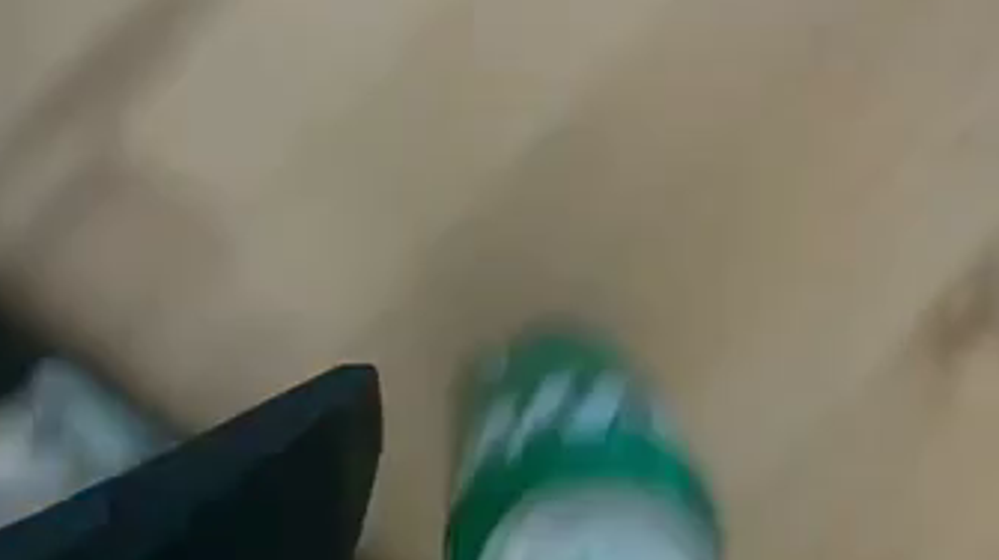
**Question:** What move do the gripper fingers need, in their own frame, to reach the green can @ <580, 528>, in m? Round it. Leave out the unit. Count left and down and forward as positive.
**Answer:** 0.02, 0.07, 0.07

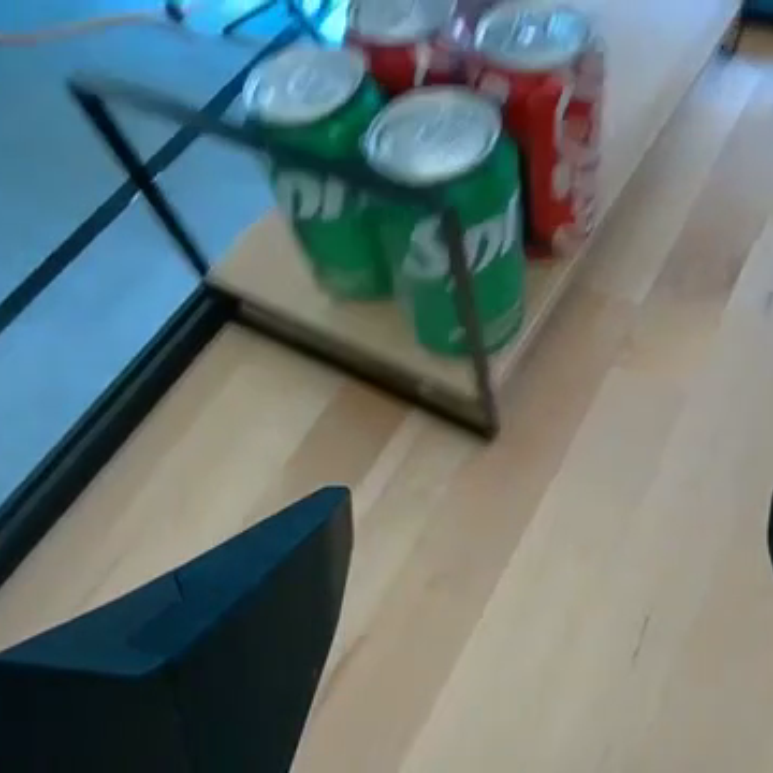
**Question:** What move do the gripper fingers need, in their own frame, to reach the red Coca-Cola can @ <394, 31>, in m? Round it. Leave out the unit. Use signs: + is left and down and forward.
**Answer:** 0.06, -0.10, 0.26

